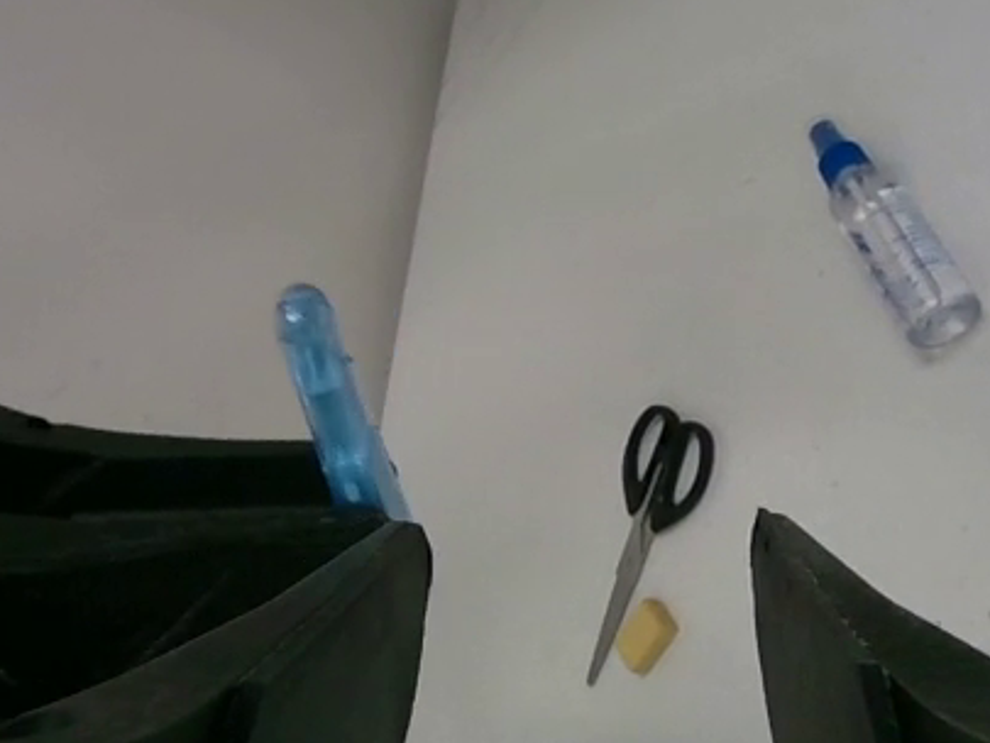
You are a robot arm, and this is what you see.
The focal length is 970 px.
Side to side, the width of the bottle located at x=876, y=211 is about 30 mm.
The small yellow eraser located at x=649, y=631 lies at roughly 481 mm from the camera.
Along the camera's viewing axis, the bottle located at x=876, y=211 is 420 mm out.
